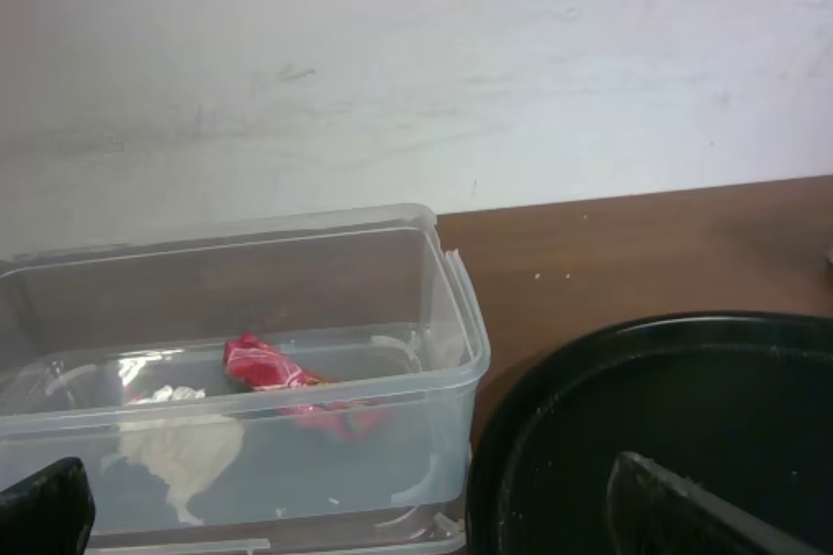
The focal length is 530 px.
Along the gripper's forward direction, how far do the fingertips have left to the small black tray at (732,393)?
approximately 7.7in
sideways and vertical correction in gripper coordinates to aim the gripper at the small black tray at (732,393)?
9.2in right, 4.9in down
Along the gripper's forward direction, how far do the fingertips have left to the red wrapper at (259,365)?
approximately 9.5in
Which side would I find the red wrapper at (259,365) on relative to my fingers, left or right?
left
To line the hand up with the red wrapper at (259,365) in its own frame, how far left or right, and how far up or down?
2.6in left, 5.3in down
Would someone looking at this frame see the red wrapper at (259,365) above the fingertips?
yes
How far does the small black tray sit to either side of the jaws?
9.2in right
